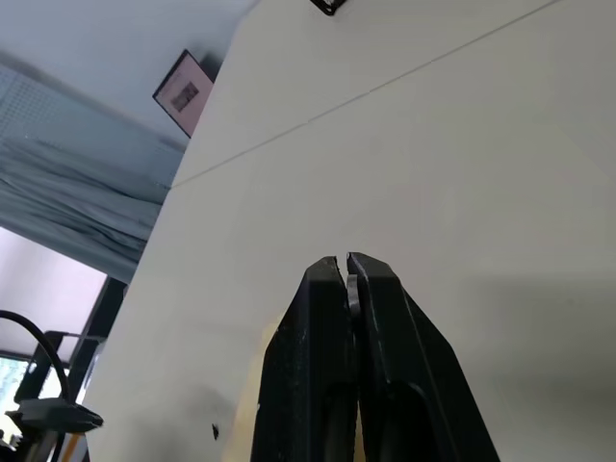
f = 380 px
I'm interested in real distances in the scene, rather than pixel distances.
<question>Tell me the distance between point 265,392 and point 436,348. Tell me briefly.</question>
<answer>I get 3.0cm.</answer>
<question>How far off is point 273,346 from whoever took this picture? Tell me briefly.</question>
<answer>It's about 7.0cm away.</answer>
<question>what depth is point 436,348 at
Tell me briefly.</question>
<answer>The depth is 6.6cm.</answer>
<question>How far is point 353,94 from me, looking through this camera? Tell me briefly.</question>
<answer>Roughly 28.2cm.</answer>
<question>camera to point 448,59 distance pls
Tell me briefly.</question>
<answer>Its depth is about 21.5cm.</answer>
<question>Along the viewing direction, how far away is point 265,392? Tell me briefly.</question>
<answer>About 6.3cm.</answer>
